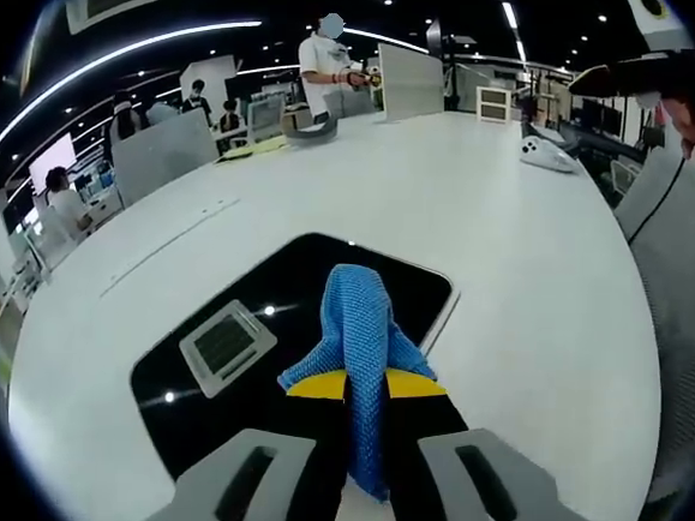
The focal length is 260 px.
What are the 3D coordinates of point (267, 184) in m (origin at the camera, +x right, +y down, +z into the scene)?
(-0.150, -0.141, 0.440)

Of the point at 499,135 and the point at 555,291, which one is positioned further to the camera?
the point at 499,135

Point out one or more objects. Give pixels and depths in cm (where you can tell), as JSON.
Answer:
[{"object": "white tabletop", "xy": [537, 279], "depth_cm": 16.9}, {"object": "mirror", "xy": [201, 387]}, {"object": "blue cleaning cloth", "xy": [363, 327], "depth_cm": 11.7}]

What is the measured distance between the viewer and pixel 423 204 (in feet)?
0.96

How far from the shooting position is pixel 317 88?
4.196 feet

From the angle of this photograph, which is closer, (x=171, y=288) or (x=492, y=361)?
(x=492, y=361)

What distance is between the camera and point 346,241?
0.24m

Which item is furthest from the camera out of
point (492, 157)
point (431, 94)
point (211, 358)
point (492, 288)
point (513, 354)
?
point (431, 94)

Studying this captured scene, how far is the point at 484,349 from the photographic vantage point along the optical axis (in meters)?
0.13

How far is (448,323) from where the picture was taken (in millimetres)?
155

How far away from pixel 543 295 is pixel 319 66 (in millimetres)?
1666

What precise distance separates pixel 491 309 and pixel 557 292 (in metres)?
0.07

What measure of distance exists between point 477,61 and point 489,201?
6.99m

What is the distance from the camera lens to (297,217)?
0.30 m

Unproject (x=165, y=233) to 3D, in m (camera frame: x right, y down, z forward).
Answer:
(-0.309, -0.045, 0.346)

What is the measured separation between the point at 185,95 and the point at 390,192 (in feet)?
19.77

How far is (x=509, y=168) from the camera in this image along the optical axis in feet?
1.27

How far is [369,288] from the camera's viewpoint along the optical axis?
135 millimetres
